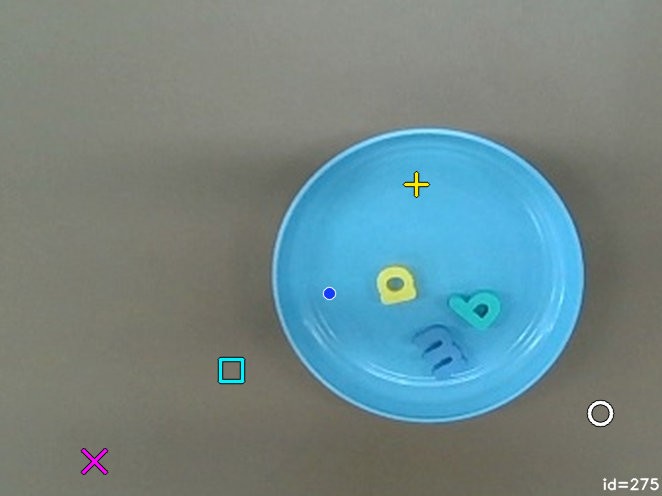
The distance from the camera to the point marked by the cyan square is 53.9 centimetres.
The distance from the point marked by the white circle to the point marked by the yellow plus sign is 20.8 centimetres.
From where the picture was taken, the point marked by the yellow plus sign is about 48.3 centimetres away.
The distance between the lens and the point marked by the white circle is 51.7 centimetres.
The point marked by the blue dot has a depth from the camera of 50.7 centimetres.
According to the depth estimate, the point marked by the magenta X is 57.3 centimetres from the camera.
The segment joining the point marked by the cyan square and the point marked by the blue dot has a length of 9.4 centimetres.
